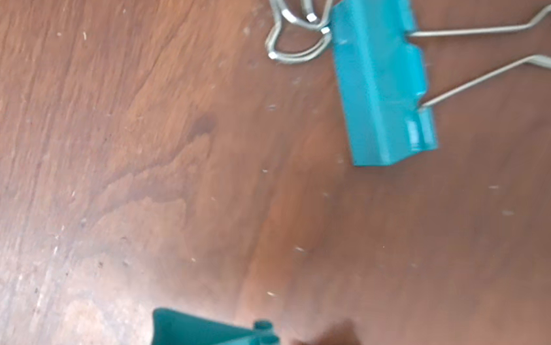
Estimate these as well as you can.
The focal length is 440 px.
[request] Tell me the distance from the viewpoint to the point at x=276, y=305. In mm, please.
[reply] I'd estimate 163 millimeters.
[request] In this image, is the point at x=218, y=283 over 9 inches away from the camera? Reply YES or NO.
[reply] NO
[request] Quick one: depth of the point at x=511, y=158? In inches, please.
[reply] Depth: 6.8 inches.
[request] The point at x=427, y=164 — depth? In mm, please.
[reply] Estimated at 168 millimeters.
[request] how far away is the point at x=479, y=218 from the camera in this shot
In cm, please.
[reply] About 17.1 centimeters.
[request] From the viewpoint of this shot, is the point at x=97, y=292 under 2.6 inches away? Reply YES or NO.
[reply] NO
